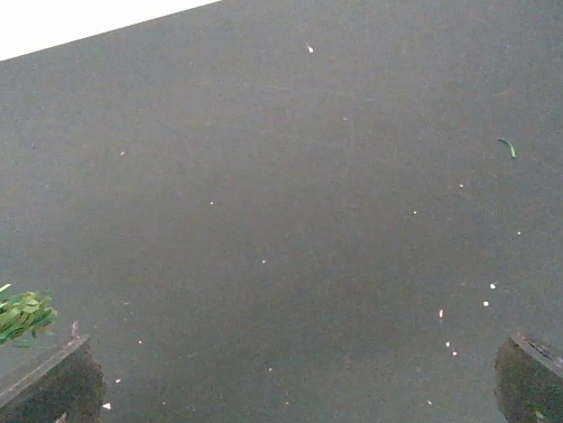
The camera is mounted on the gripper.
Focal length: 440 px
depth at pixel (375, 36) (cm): 46
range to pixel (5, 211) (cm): 45
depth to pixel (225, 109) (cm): 45
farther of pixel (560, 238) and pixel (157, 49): pixel (157, 49)
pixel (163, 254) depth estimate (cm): 37
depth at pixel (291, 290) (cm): 33
